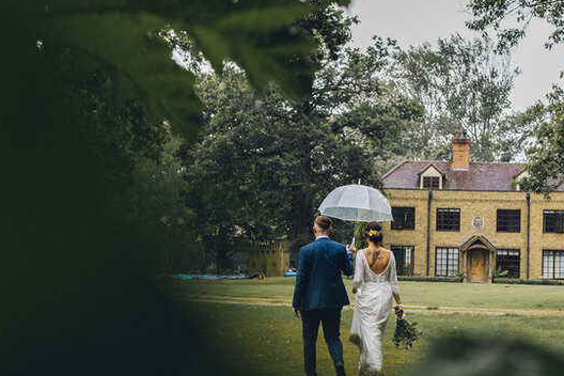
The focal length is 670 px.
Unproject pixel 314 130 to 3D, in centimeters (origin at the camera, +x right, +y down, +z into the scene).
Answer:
(153, -260, 3064)

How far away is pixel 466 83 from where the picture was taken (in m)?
53.5

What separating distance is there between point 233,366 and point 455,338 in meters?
0.35

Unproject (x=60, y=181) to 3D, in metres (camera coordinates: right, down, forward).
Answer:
(-0.11, 0.00, 0.34)

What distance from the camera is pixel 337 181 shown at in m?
31.8

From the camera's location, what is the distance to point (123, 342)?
346 millimetres

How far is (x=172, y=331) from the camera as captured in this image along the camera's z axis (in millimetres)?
368

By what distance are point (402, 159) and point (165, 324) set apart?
2287 inches

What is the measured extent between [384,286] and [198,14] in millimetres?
8840

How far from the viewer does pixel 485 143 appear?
184ft

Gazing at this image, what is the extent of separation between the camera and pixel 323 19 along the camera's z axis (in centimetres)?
66

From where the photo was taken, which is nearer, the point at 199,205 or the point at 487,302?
the point at 199,205

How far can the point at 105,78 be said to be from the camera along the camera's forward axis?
45cm

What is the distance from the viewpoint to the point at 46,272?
32cm

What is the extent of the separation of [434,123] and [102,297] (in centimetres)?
5816

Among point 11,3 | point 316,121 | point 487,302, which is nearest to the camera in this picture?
point 11,3

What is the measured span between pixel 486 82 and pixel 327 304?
48.8 meters

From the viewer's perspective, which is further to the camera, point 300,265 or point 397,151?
point 397,151

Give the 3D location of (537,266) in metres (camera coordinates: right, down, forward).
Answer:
(17.07, 5.23, 42.66)

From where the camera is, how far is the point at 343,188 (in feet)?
48.1

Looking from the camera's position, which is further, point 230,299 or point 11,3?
point 230,299

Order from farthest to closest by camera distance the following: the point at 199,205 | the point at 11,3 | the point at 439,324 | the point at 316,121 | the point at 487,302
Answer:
the point at 316,121 → the point at 487,302 → the point at 439,324 → the point at 199,205 → the point at 11,3

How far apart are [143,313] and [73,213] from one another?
6 centimetres
